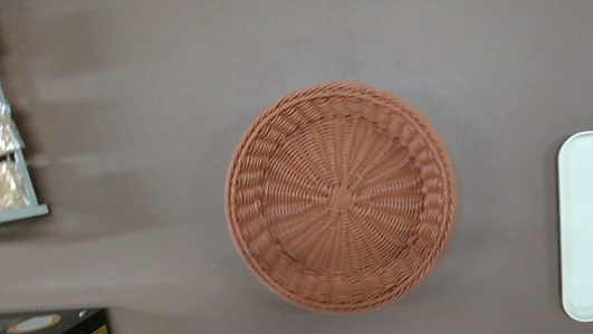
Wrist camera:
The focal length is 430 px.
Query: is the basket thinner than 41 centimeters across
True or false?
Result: true
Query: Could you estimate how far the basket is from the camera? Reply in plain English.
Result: The depth is 58.9 centimeters.
